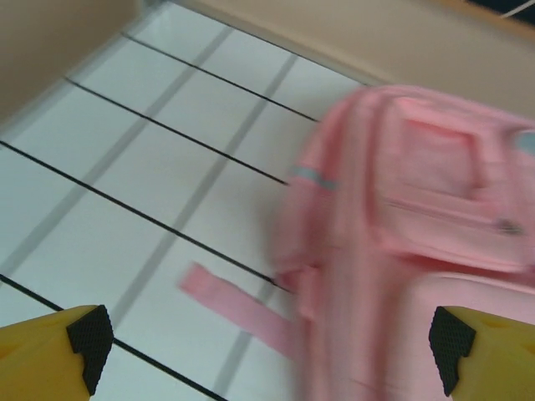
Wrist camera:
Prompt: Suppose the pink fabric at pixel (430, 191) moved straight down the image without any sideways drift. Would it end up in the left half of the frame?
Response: no

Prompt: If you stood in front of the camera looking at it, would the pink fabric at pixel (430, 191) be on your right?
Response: no

